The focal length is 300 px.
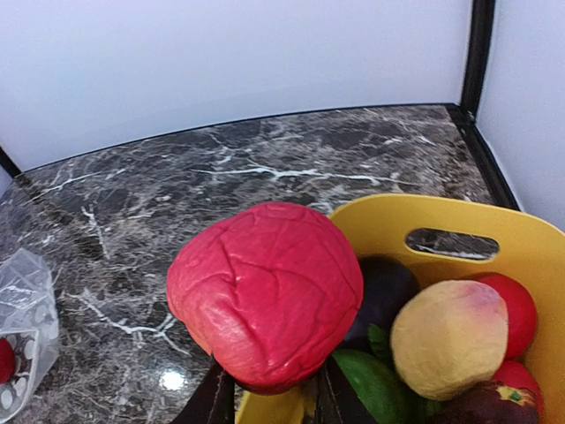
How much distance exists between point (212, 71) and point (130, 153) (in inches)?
9.03

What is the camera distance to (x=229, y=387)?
0.265ft

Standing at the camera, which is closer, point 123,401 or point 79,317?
point 123,401

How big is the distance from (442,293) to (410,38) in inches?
16.47

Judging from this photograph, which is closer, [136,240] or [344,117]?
[136,240]

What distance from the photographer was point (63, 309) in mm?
341

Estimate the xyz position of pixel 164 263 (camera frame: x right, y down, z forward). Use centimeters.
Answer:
(-13.7, 6.3, 35.7)

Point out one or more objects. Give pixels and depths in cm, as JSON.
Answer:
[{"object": "smooth yellow basket", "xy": [388, 221], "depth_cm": 21.4}]

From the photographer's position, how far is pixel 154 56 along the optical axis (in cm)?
45.3

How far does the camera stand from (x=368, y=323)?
0.190 metres

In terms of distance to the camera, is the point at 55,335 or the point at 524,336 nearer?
the point at 524,336

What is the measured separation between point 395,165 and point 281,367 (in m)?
0.357

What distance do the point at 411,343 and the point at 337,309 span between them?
95 mm

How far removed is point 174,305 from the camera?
93mm

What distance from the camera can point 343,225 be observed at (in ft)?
0.676

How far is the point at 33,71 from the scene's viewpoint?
1.507 feet

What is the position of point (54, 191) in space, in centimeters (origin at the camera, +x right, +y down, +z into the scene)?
(-48.4, -4.7, 54.3)

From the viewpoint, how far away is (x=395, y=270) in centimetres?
21.5
